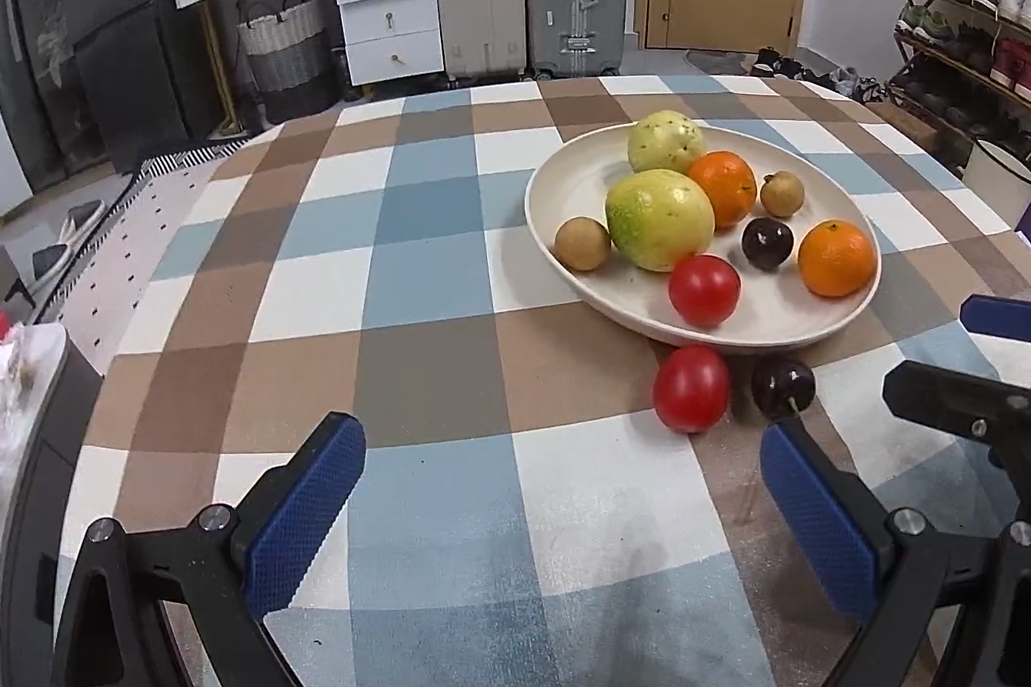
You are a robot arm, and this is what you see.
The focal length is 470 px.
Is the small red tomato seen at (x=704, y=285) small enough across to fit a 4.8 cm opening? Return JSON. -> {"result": true}
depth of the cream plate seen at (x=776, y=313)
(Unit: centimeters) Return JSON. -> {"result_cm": 25.0}
